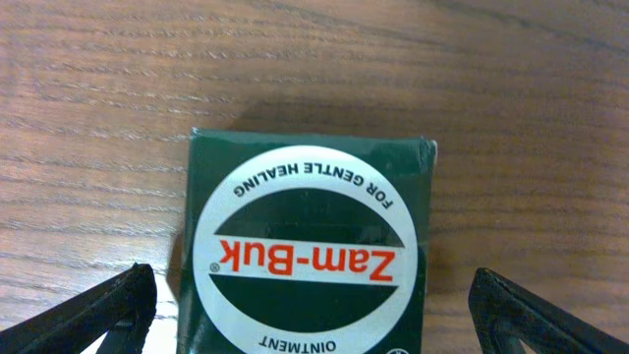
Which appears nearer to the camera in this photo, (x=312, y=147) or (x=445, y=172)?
(x=312, y=147)

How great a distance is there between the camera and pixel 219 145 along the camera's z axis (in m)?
0.079

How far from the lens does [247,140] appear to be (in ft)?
0.259

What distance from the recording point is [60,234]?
10.6cm

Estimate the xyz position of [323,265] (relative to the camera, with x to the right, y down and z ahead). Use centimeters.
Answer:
(0.3, 2.2, 7.8)

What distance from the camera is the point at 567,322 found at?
0.206 ft

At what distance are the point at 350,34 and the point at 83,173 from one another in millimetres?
100

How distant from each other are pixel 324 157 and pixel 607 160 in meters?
0.100

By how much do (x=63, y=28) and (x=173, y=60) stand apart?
0.126 feet

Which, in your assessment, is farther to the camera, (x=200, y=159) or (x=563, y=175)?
(x=563, y=175)

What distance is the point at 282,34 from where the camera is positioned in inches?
4.16

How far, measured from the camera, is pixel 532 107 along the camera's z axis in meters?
0.106

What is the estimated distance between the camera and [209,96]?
0.106m

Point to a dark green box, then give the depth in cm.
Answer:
(307,261), 7.8 cm

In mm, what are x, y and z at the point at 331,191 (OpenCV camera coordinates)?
(5, 4, 78)

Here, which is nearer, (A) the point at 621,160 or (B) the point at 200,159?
(B) the point at 200,159

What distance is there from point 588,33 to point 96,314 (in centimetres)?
16.5

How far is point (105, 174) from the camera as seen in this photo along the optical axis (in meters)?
0.106
